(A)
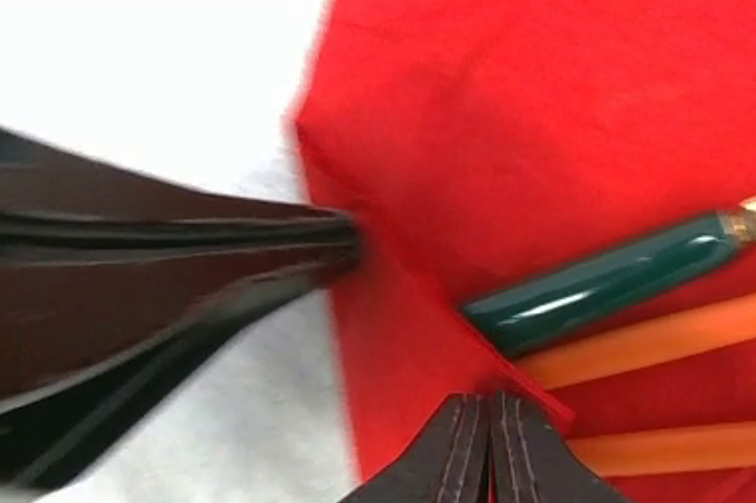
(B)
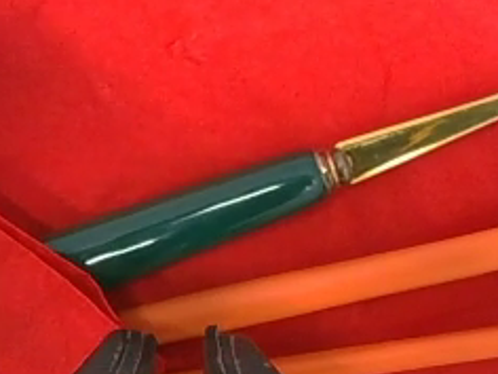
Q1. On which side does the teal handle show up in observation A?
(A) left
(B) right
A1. B

